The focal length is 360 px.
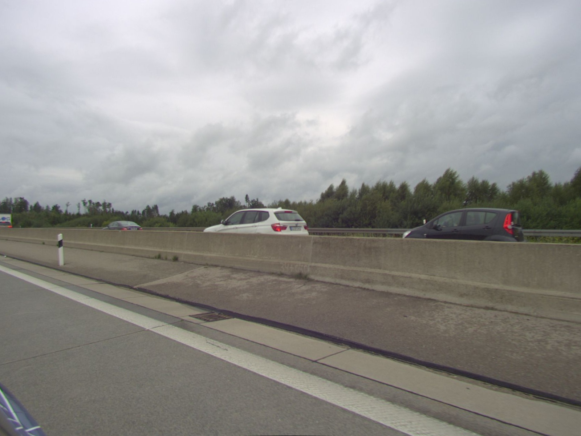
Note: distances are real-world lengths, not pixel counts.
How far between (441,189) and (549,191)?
13346mm

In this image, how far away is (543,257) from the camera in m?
4.85

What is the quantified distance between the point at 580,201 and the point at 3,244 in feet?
167

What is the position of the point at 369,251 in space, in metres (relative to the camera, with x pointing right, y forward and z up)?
(1.47, 6.72, -0.61)

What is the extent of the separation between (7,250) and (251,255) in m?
19.5

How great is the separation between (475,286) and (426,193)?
49440mm

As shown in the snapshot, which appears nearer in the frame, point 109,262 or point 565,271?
point 565,271

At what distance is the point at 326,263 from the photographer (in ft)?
24.2

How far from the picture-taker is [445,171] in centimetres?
5306

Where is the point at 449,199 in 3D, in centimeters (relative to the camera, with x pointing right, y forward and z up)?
(2199, 5009, 246)

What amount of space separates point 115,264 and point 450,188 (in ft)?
164

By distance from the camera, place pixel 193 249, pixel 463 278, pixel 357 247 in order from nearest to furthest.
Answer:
pixel 463 278, pixel 357 247, pixel 193 249

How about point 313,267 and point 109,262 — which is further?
point 109,262

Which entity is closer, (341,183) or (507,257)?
(507,257)

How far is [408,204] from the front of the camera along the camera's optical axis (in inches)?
1873

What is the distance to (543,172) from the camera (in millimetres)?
48336

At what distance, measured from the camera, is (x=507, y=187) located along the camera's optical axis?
5030 centimetres

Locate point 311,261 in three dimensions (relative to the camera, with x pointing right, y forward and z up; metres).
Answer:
(0.45, 7.70, -0.89)

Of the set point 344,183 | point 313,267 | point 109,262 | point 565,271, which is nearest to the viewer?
point 565,271

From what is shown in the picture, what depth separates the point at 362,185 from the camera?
67.4 metres

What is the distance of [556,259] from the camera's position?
187 inches

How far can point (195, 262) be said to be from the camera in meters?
10.4

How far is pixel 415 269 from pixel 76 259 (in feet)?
43.9
